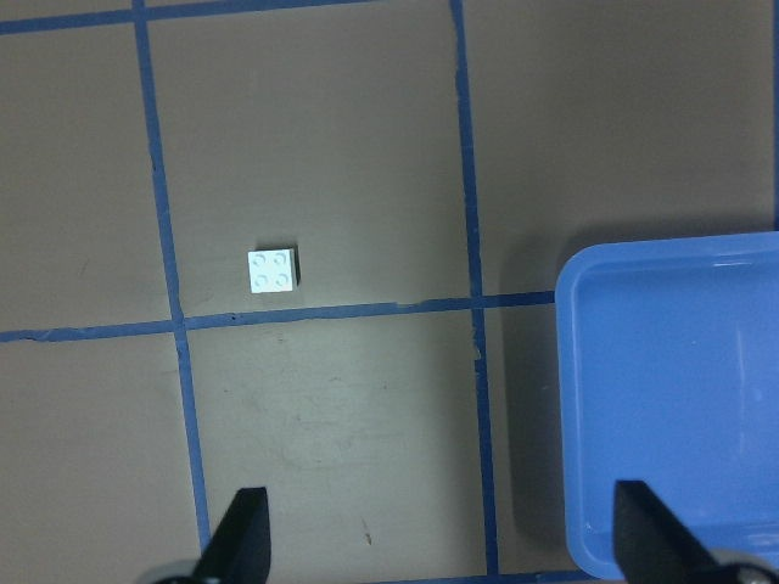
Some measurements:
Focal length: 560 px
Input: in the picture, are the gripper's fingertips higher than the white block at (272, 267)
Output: No.
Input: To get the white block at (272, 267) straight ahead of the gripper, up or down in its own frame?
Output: Go up.
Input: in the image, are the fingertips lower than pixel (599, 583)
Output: No.
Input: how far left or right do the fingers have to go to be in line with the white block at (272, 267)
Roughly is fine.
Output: About 11 centimeters to the left, I think.
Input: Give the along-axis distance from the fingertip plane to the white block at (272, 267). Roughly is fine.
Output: 28 centimeters forward.
